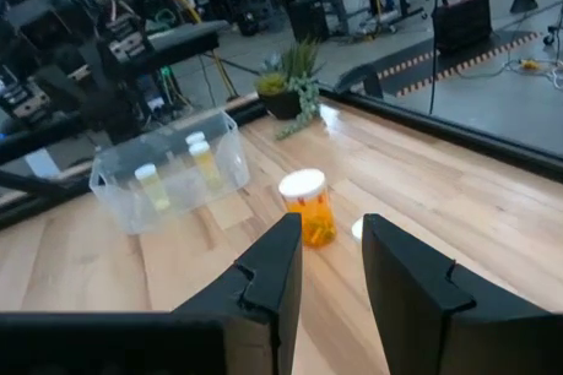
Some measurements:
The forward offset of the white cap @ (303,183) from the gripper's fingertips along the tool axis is 10 inches.
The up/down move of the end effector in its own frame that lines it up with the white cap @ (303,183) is 4 inches down.
